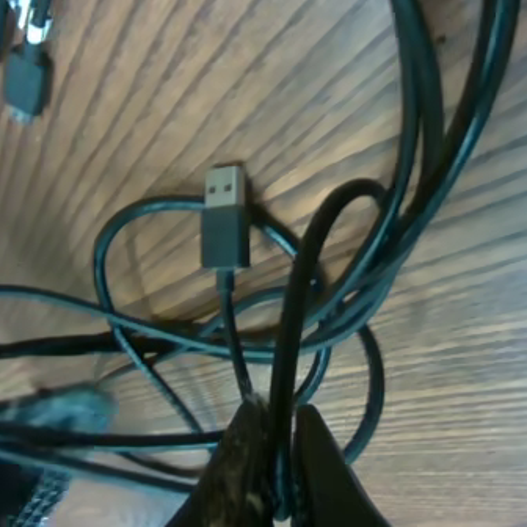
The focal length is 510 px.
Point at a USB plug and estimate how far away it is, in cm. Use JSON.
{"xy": [228, 217], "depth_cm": 15.1}
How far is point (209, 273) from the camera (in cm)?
18.9
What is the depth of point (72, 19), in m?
0.146
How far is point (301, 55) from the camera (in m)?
0.121
